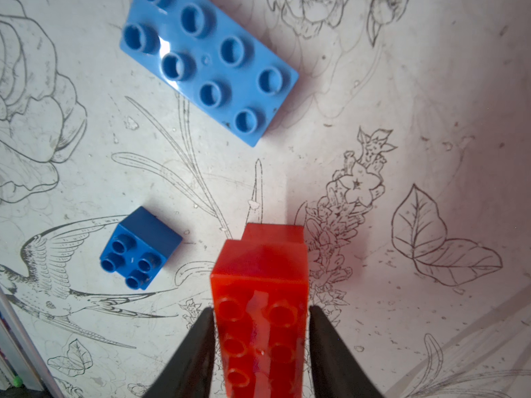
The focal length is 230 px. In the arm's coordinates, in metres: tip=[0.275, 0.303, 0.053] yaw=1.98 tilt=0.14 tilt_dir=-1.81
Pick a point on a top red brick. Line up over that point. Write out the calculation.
Top red brick: at (260, 308)
Going straight down, the gripper lands at: (262, 321)
Gap right in the image ≈ 0.000 m
Gap up in the image ≈ 0.020 m
Image right, in the arm's axes = (cos(yaw), sin(yaw)) = (cos(1.98), sin(1.98)) = (-0.398, 0.917)
Image up, in the arm's axes = (-sin(yaw), cos(yaw)) = (-0.917, -0.398)
Move = gap right × image right + gap up × image up = 0.000 × (-0.398, 0.917) + 0.020 × (-0.917, -0.398) = (-0.018, -0.008) m
New position = tip + move = (0.275, 0.303) + (-0.018, -0.008) = (0.257, 0.295) m
Distance to move = √((-0.018)² + (-0.008)²) = 0.01970 m
Lined up to begin with (within 0.02 m)? 0.01970 < 0.02, so yes
